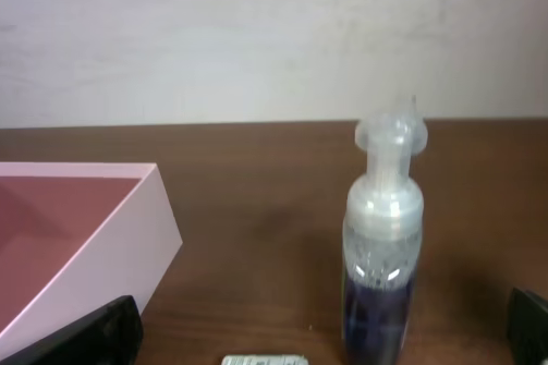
[request] From fingertips to the bottle near <384, 198>, what's the distance, in mm? Leave out the unit.
[reply] 97
